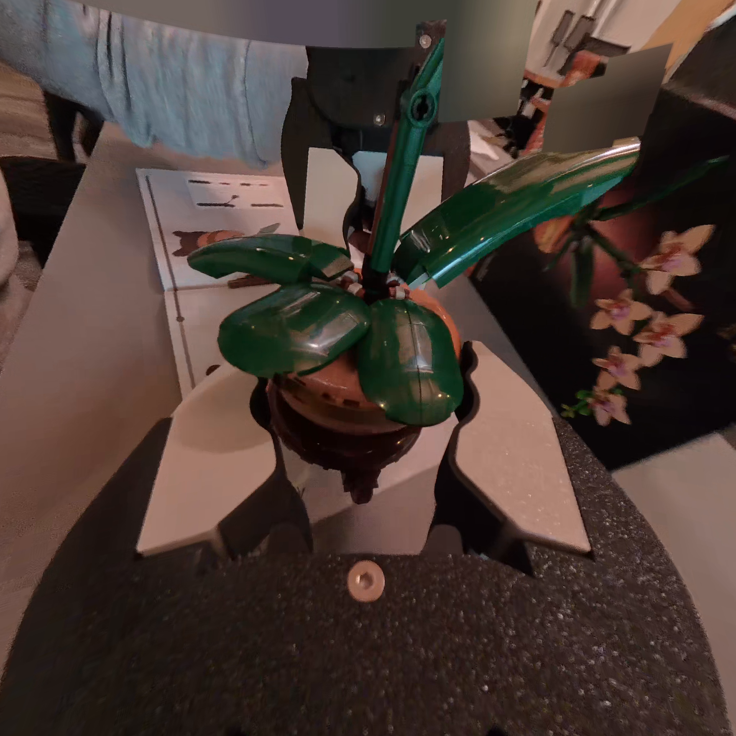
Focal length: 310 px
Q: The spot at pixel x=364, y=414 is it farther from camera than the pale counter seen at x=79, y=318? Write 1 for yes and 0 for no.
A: 0
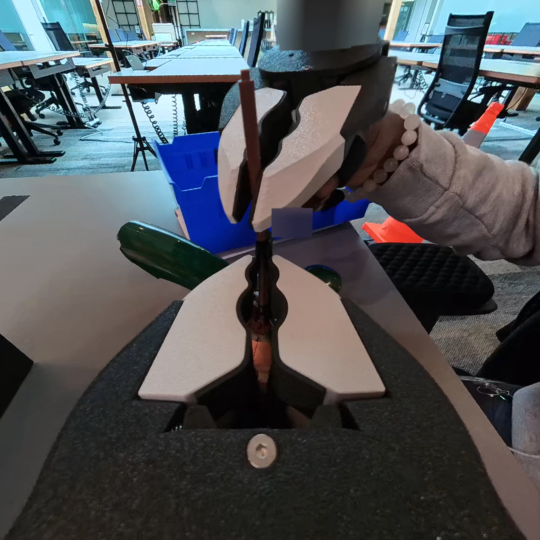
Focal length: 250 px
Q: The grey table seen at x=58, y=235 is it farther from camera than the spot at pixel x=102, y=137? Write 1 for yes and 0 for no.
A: 0
